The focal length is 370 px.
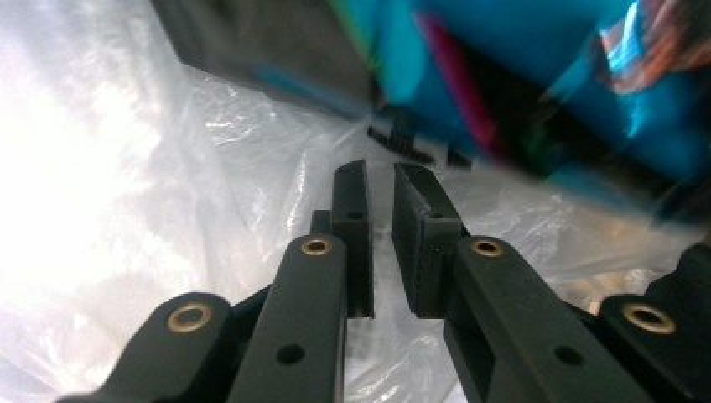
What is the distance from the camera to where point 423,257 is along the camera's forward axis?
0.08 metres

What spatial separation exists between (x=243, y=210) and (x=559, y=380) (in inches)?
4.42

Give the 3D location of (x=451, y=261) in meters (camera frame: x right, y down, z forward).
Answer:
(0.022, 0.013, 0.082)

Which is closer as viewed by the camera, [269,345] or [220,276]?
[269,345]

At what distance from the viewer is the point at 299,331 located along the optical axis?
5.5cm

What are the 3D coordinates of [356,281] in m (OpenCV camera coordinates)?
(0.000, 0.018, 0.085)

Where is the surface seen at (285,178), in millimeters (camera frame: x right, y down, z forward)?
(-26, -8, 134)

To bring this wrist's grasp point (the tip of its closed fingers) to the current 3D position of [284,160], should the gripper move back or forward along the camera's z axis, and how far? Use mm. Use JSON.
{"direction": "forward", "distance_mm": 23}

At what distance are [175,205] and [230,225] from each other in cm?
2.0

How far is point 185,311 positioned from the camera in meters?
0.06

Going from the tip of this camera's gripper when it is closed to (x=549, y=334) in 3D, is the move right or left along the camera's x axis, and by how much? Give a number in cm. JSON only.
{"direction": "right", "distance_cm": 1.9}

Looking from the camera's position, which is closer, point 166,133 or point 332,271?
point 332,271

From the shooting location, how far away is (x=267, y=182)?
0.14m

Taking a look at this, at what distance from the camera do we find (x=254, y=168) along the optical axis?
0.14 metres

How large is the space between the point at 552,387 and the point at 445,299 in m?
0.04

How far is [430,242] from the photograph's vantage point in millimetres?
81

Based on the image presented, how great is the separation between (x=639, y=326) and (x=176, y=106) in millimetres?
144

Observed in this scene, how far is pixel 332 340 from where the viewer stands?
5.4 centimetres

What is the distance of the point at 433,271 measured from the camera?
8.3 cm

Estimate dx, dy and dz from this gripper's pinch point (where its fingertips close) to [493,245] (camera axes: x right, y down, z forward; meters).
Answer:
(0.019, 0.007, -0.036)

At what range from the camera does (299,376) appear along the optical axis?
48 millimetres

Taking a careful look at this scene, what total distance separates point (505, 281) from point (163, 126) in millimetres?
122

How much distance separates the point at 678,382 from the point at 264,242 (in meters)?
0.11

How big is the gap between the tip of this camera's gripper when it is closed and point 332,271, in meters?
0.05

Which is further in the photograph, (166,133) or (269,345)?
(166,133)
